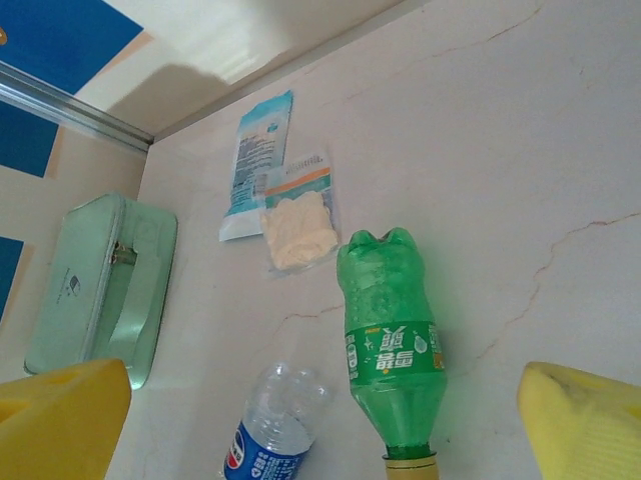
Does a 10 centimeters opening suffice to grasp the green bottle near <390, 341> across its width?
yep
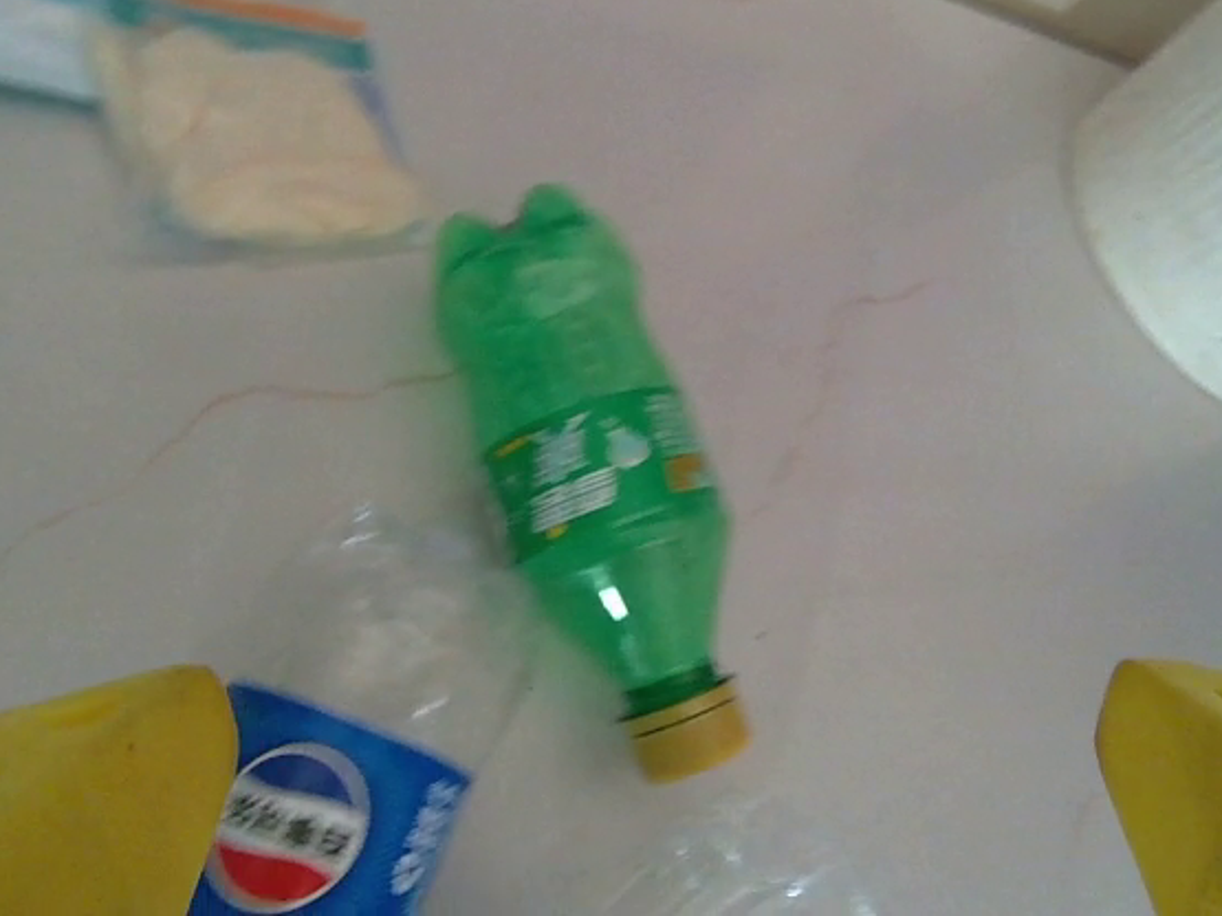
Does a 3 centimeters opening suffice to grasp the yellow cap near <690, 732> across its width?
yep
